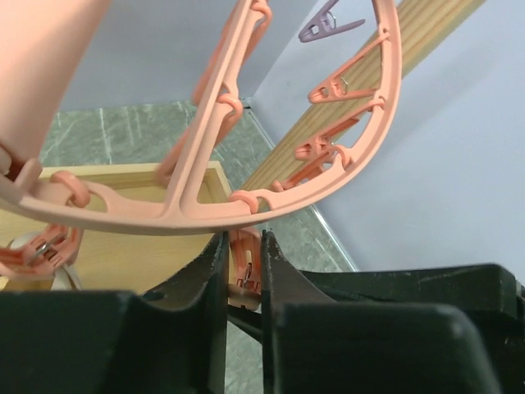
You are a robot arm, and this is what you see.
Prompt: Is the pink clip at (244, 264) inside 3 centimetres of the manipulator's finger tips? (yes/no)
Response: yes

